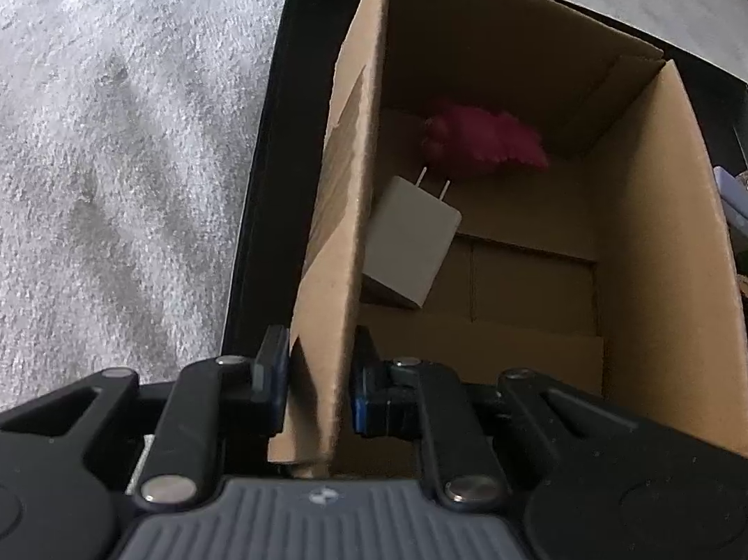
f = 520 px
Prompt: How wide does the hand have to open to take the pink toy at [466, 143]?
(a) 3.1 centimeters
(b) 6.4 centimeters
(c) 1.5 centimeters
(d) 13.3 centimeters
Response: a

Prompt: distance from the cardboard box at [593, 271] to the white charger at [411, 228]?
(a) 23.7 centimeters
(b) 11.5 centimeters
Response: b

